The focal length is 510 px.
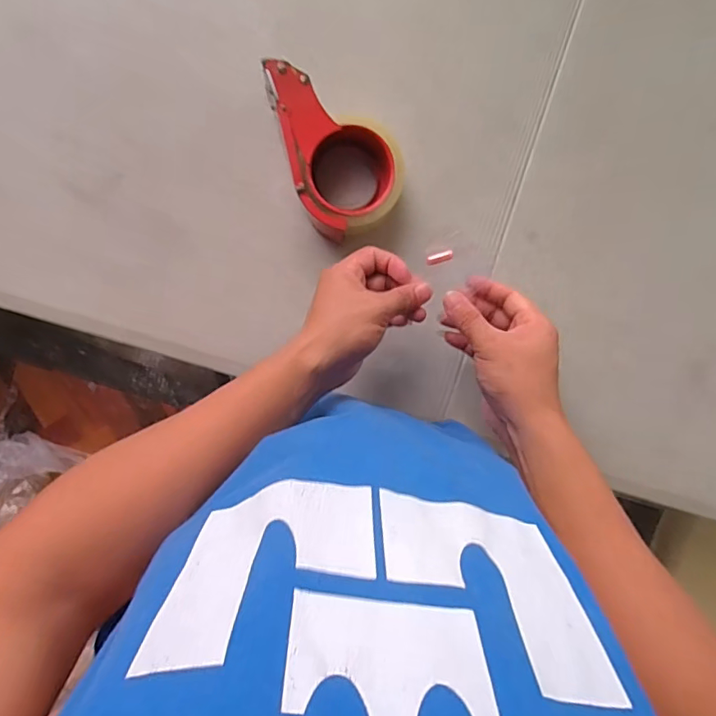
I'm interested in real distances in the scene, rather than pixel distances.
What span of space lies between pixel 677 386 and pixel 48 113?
68.1 cm

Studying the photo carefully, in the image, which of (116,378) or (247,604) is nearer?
(247,604)

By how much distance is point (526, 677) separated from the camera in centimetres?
19.0

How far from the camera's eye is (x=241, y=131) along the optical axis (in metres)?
0.502

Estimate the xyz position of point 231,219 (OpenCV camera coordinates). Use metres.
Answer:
(-0.130, -0.143, 0.520)

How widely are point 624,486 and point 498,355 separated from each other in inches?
9.95

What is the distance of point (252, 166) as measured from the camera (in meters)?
0.510

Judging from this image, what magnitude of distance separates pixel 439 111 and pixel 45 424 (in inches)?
47.65

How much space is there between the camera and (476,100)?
495 millimetres

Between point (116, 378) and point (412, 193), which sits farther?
point (116, 378)

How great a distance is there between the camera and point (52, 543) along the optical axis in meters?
0.276

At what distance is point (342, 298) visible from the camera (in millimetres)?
400

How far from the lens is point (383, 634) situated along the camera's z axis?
0.192 meters

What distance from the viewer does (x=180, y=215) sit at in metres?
0.519

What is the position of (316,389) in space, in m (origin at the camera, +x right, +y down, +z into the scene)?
(-0.032, 0.024, 0.385)

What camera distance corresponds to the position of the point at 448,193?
512 millimetres

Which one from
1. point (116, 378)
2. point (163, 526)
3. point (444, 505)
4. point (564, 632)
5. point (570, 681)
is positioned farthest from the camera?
point (116, 378)

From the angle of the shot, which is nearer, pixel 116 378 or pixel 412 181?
pixel 412 181

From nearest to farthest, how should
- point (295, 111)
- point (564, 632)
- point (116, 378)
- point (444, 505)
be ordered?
1. point (564, 632)
2. point (444, 505)
3. point (295, 111)
4. point (116, 378)

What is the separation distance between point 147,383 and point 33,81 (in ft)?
2.867

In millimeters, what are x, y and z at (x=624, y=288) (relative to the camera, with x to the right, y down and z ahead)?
(277, -73, 526)

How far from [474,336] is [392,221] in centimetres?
17.7

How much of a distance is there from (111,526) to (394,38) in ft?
1.596
